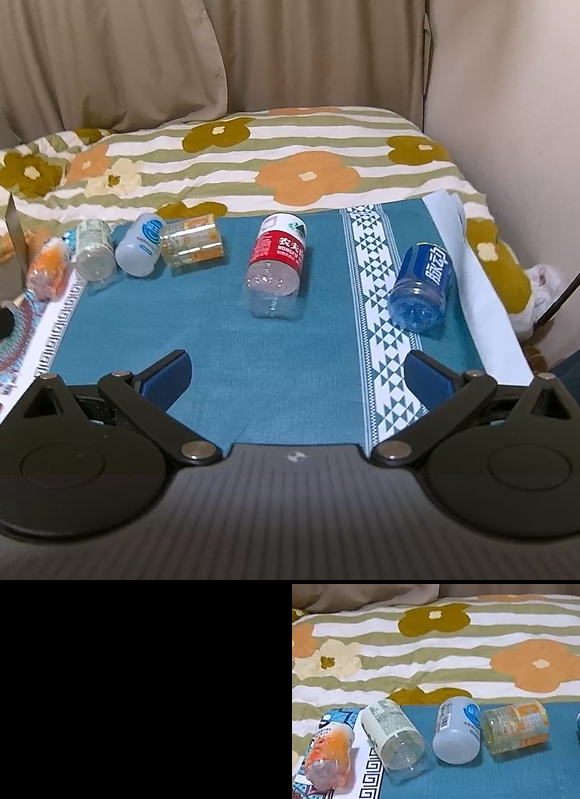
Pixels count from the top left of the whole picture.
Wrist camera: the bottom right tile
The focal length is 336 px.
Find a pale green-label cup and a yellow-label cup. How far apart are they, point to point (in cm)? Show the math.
Pale green-label cup: pixel (396, 739), depth ≈ 40.9 cm
Yellow-label cup: pixel (517, 728), depth ≈ 41.8 cm
Gap across the image ≈ 15.2 cm
Depth gap = 41.8 - 40.9 = 0.9 cm
Distance = sqrt(gap across the image^2 + depth gap^2) = sqrt(15.2^2 + 0.9^2) = 15.2 cm
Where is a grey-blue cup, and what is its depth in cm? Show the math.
Position in the image: (456, 730)
Edges: (453, 765), (463, 697)
Size in pixels = sqrt((463 - 453)^2 + (765 - 697)^2) = 69 px
True size ≈ 9.2 cm
Depth = focal length * true size / size in pixels = 336 * 9.2 / 69 = 44.8 cm
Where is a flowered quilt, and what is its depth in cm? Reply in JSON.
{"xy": [461, 645], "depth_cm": 104.3}
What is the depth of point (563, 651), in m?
0.99
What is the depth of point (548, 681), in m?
0.89
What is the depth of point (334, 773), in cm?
39.7
